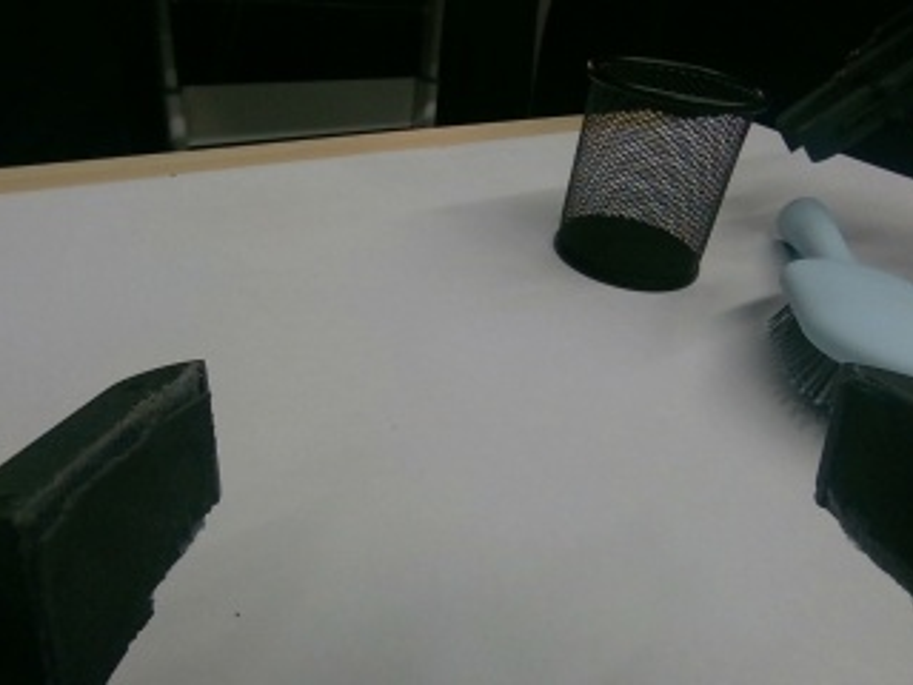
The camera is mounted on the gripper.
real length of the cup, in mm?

It's about 122 millimeters long.

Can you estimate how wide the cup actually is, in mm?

Looks like 75 millimeters.

